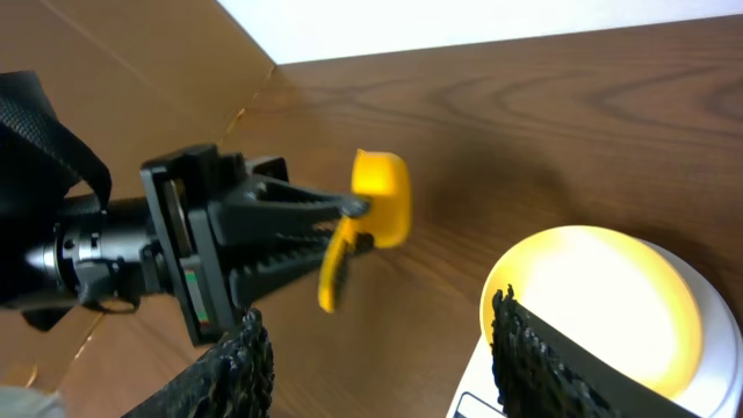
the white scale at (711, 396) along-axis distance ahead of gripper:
8.0 cm.
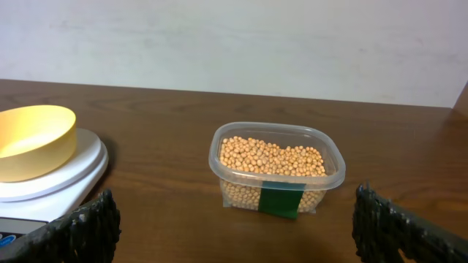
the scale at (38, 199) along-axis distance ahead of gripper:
13.9 cm.
